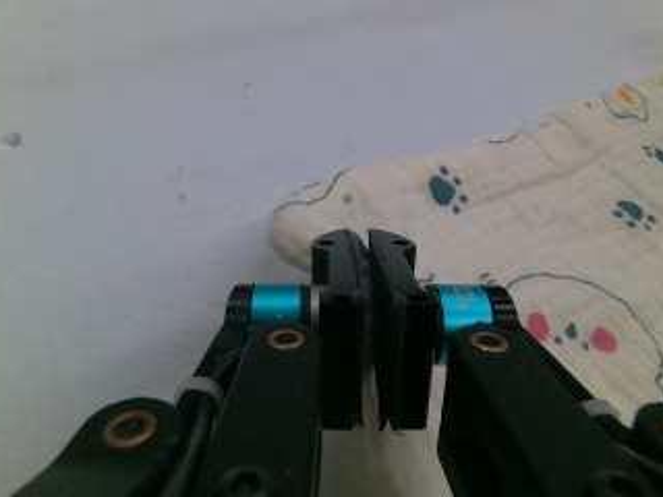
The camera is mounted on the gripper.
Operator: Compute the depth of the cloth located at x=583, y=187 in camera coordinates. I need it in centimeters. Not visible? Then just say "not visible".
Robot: About 18.4cm
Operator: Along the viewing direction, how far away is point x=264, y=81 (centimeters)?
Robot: About 18.3cm
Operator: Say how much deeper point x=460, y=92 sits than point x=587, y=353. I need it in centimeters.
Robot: About 6.5cm
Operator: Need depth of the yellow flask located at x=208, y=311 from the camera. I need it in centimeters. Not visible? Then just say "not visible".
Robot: not visible
